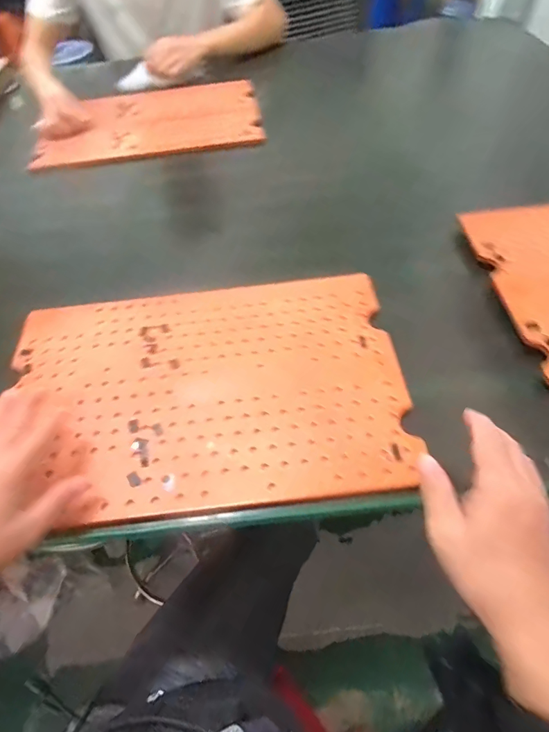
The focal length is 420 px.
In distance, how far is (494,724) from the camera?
26.5 cm

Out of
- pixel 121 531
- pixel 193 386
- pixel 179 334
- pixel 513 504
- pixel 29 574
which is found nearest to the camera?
pixel 513 504

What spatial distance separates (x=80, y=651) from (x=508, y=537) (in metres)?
1.081

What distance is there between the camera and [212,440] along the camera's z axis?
1.375 ft

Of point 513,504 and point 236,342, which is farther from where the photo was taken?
point 236,342

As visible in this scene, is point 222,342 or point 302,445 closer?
point 302,445

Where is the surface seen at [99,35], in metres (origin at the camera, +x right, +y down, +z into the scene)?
(-0.451, -0.850, 1.089)

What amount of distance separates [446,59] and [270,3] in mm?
1640

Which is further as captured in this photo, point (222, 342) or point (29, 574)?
point (29, 574)

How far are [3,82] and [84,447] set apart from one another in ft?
3.546

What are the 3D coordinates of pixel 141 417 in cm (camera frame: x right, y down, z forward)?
(-13.8, 5.3, 44.0)

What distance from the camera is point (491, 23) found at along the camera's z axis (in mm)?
1856

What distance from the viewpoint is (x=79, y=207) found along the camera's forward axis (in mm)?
692

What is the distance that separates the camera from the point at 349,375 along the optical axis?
1.493ft

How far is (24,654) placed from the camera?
0.953m

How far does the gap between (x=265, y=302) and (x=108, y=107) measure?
707 mm

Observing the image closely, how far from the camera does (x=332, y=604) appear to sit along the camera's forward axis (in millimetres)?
1119

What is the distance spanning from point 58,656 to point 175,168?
109.4 cm

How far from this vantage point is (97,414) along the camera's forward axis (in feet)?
1.465

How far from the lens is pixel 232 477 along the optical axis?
39.6 cm

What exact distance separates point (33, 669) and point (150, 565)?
319 mm

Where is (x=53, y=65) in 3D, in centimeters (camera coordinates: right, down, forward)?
(-56.5, -76.5, 107.7)

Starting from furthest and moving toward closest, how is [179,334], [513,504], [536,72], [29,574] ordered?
1. [536,72]
2. [29,574]
3. [179,334]
4. [513,504]
